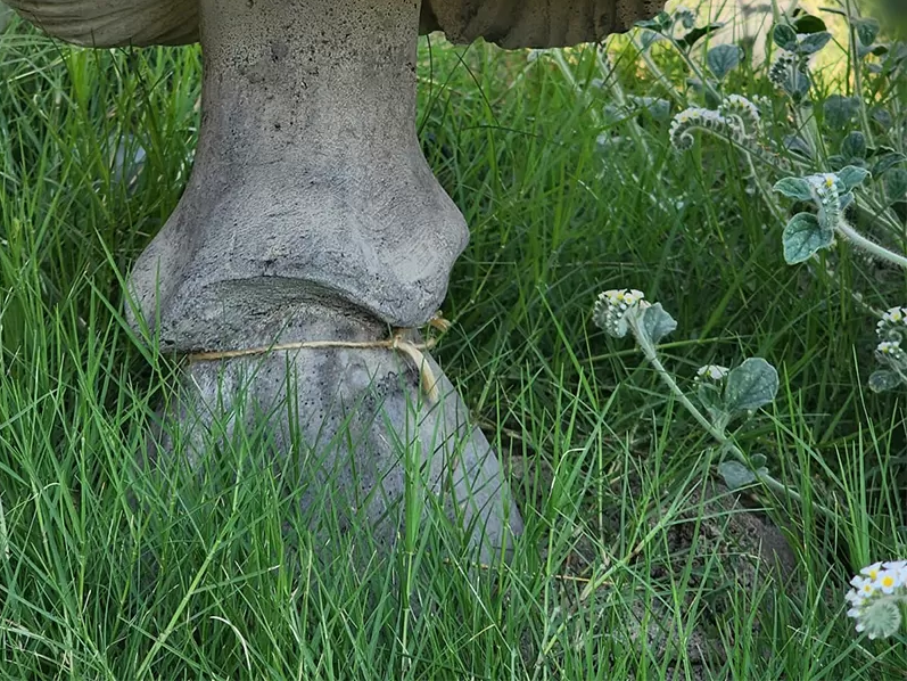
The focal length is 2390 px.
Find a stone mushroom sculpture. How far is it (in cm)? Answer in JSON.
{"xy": [327, 51], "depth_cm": 102.7}
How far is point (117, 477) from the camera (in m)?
0.977
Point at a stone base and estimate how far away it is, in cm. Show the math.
Position in the image: (353, 441)
Edge pixels: (182, 379), (520, 519)
Span in the image = √((520 − 182)² + (519 − 379)²) = 366 px
Real span ≈ 15.7 cm
Depth = focal length × real span / span in the image = 2390 × 15.7 / 366 = 102.5 cm
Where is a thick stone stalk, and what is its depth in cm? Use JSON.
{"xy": [301, 137], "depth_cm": 103.1}
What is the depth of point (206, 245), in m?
1.029
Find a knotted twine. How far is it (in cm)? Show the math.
Position in the image: (386, 342)
Edge pixels: (190, 353), (431, 346)
Span in the image = √((431 − 190)² + (353 − 346)²) = 241 px
Real span ≈ 10.6 cm
Depth = focal length × real span / span in the image = 2390 × 10.6 / 241 = 105.1 cm
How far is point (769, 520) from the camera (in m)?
1.108
